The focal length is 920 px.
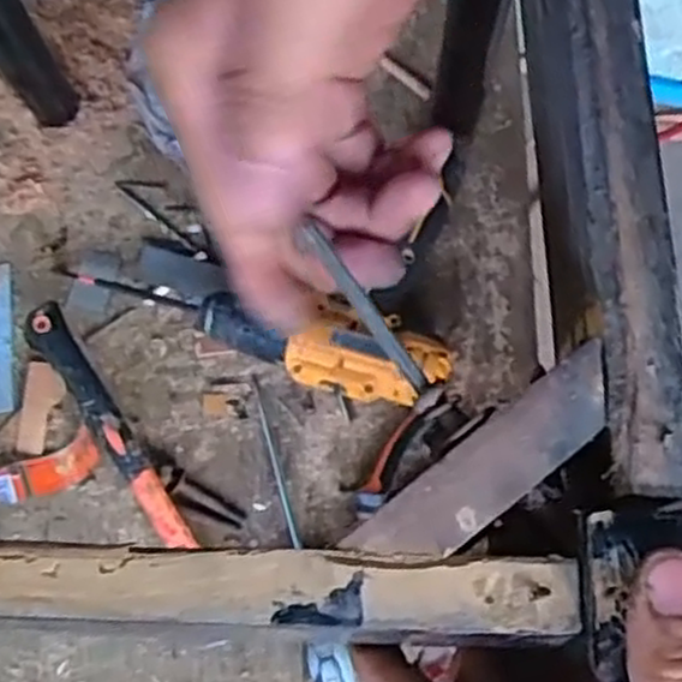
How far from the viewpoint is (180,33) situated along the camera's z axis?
10.07 inches

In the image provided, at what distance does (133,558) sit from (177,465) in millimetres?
441

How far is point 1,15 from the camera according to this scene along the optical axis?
0.615m

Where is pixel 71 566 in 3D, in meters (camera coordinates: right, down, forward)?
(-0.073, 0.061, 0.246)

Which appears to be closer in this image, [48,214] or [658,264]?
[658,264]

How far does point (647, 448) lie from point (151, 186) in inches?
22.65

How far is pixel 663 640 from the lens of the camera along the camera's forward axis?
0.722 ft

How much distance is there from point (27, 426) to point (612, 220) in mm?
537

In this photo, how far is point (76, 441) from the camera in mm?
684

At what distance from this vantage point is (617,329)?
0.870 ft

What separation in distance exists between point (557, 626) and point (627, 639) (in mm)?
18

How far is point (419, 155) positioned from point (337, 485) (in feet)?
1.329

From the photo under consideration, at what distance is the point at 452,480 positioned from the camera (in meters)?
0.252

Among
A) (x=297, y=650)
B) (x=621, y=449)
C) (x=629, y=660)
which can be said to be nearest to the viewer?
(x=629, y=660)

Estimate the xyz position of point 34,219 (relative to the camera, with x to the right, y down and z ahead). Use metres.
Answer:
(-0.245, -0.096, 0.746)

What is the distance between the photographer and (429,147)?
11.98 inches

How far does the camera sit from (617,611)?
9.25 inches

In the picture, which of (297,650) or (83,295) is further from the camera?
(83,295)

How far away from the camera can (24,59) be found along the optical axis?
2.225ft

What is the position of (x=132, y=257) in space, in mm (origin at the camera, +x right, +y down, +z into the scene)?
(-165, -65, 736)

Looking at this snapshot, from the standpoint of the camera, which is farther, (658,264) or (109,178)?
(109,178)

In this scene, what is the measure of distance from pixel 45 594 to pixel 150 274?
19.70 inches

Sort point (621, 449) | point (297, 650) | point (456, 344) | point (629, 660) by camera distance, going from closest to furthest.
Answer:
point (629, 660)
point (621, 449)
point (297, 650)
point (456, 344)
